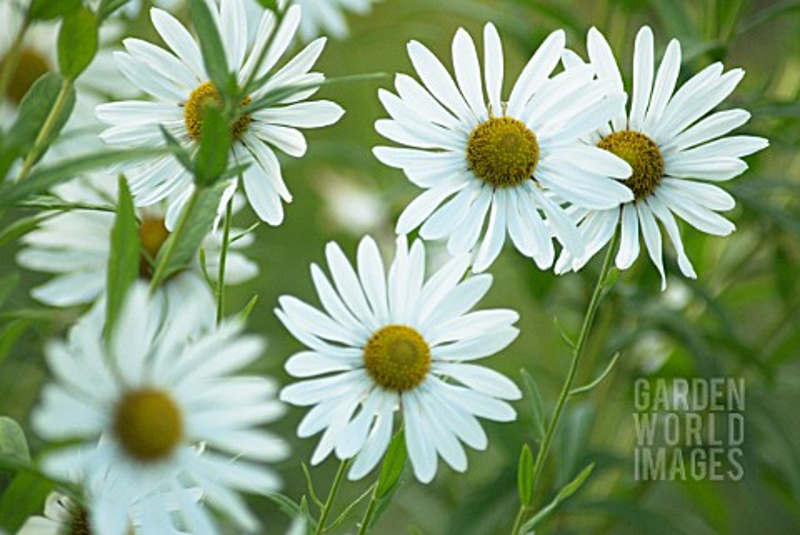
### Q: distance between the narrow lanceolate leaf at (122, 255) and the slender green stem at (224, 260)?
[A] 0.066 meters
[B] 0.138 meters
A

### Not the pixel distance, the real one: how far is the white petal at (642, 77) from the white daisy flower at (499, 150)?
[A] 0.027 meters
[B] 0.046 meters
B

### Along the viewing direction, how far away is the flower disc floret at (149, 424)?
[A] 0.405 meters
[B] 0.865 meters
A

